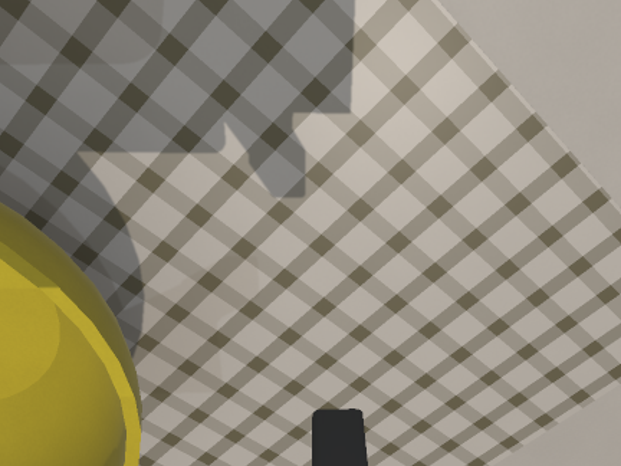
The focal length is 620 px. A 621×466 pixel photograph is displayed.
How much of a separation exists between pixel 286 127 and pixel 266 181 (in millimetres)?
14

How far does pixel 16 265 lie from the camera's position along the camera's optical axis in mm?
111

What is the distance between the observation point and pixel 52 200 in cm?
14.7

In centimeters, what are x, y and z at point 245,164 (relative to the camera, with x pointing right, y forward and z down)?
(-1.5, 14.3, -1.5)

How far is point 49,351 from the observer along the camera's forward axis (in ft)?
0.54

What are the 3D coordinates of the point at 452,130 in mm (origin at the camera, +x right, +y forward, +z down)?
(32, 139, -23)

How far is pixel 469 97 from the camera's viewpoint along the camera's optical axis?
0.443ft

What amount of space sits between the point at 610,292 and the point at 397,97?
81 millimetres

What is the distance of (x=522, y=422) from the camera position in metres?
0.19

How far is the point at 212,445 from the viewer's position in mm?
190

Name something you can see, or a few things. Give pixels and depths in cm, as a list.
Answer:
- bowl [3, 377]: 16.9 cm

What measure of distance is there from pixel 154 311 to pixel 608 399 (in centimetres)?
13.6

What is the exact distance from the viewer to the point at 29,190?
0.15 m

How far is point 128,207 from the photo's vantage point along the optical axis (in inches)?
5.84
